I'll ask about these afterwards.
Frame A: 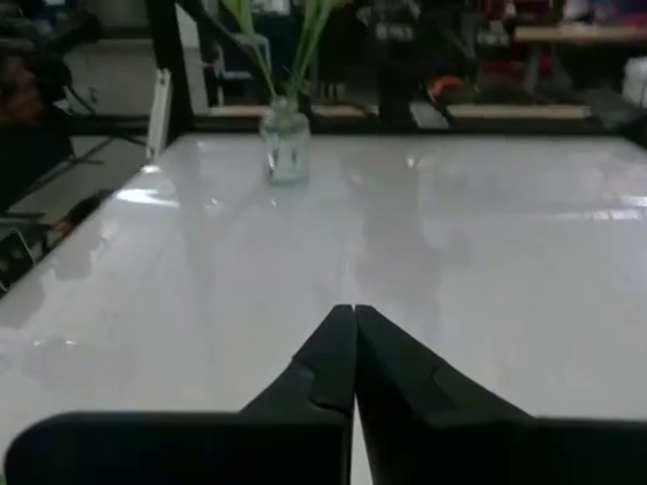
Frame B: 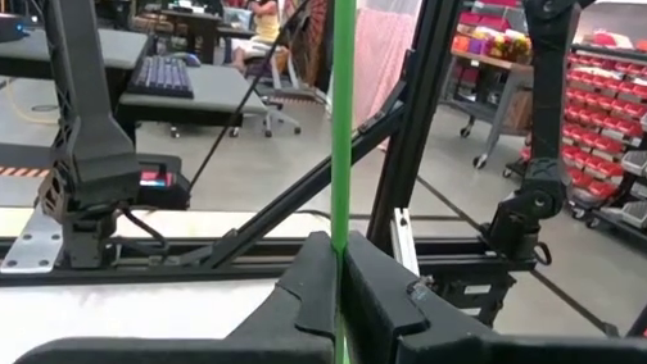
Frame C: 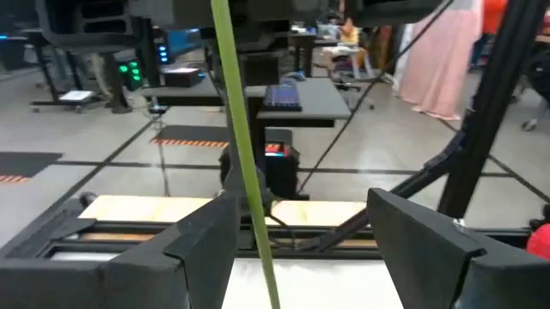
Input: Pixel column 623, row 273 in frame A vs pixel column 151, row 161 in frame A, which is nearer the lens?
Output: pixel column 623, row 273 in frame A
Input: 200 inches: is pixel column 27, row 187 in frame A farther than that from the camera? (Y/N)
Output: N
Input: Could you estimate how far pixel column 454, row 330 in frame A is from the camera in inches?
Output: 12.8
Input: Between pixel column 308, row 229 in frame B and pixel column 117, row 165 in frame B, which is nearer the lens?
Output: pixel column 117, row 165 in frame B
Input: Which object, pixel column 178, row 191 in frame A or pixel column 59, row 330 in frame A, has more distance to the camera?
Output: pixel column 178, row 191 in frame A
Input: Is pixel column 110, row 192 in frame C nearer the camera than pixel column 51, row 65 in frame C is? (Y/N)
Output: Y
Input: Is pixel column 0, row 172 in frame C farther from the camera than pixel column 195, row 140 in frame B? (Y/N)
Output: N
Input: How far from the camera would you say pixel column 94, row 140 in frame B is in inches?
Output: 15.8
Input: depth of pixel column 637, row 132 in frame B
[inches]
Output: 121.8
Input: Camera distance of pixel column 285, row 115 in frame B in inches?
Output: 172.8
